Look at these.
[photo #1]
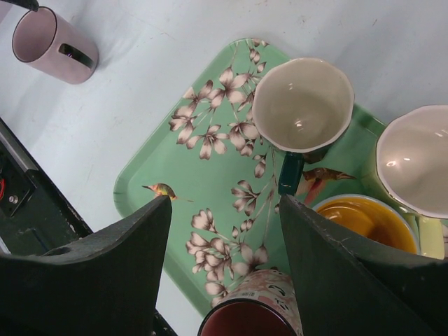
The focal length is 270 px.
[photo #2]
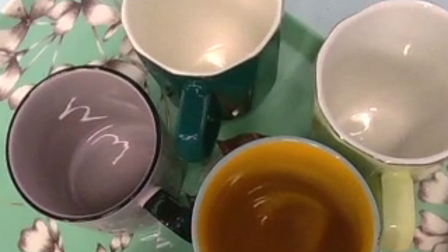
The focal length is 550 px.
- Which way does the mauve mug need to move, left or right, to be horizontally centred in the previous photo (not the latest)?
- right
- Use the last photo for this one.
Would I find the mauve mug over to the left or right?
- left
